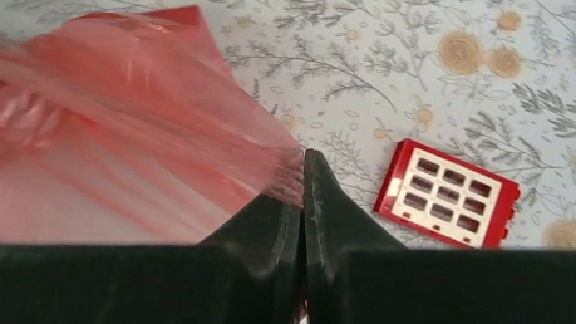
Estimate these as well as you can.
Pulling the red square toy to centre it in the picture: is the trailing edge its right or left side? right
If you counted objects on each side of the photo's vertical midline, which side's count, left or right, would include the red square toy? right
